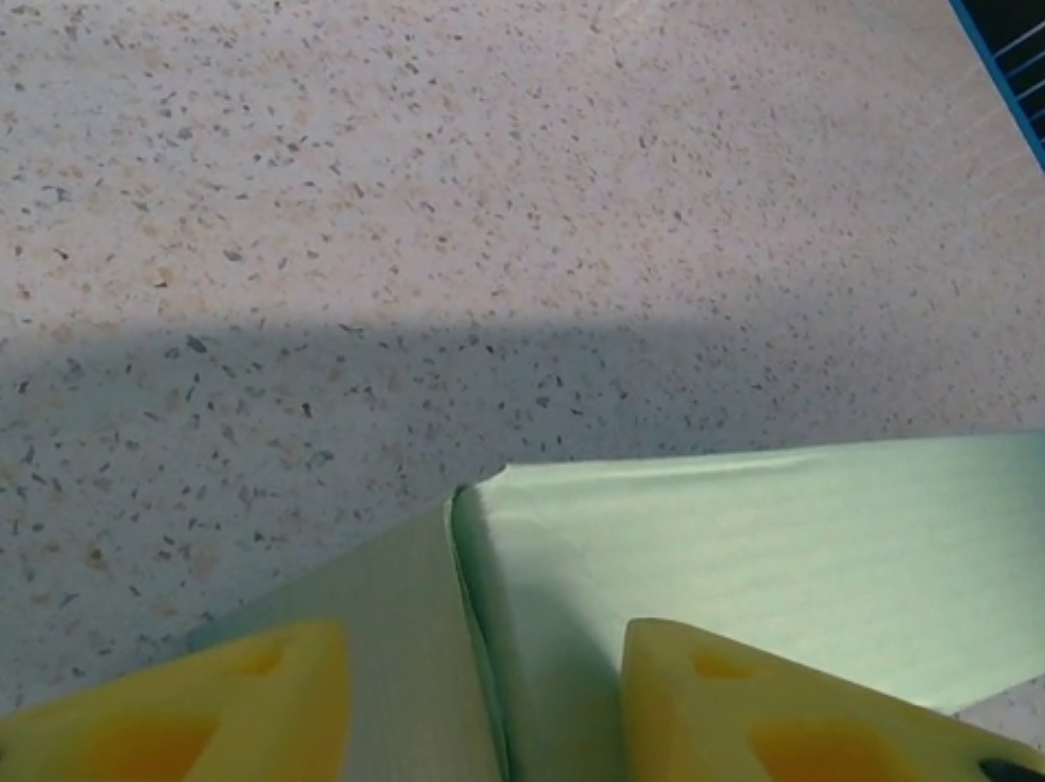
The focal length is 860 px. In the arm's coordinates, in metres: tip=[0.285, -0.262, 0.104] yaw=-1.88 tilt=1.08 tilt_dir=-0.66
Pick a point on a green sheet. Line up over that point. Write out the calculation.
Green sheet: at (936, 572)
Where the gripper would land: (482, 667)
Error right in the image ≈ 0.078 m
Error up in the image ≈ 0.020 m
Image right, in the arm's axes = (cos(yaw), sin(yaw)) = (cos(-1.88), sin(-1.88)) = (-0.304, -0.953)
Image up, in the arm's axes = (-sin(yaw), cos(yaw)) = (0.953, -0.304)
Move = error right × image right + error up × image up = 0.078 × (-0.304, -0.953) + 0.020 × (0.953, -0.304) = (-0.005, -0.080) m
New position = tip + move = (0.285, -0.262) + (-0.005, -0.080) = (0.280, -0.342) m
Length of the move = √((-0.005)² + (-0.080)²) = 0.080 m
Lined up already (within 0.02 m)? 0.080 ≥ 0.02, so no
